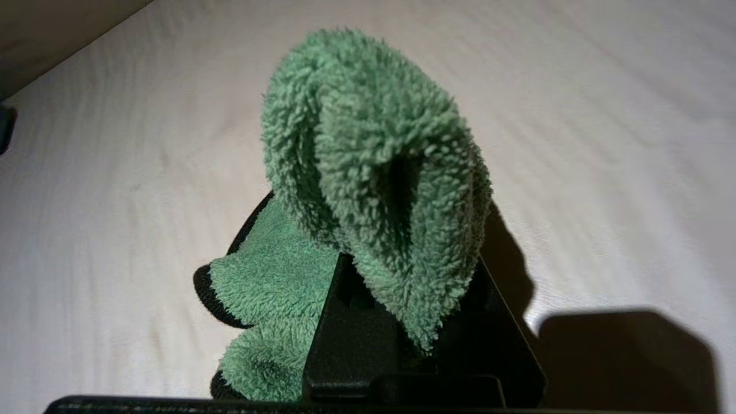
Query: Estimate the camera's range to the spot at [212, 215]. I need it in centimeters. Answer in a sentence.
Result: From where the picture was taken, the spot at [212, 215] is about 21.9 cm away.
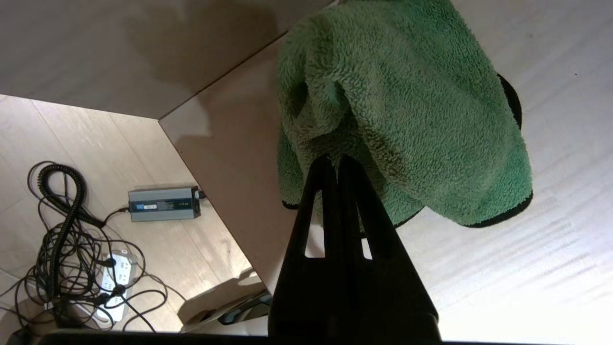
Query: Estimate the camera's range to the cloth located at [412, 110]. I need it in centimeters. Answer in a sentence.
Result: From where the picture was taken, the cloth located at [412, 110] is about 13.0 cm away.
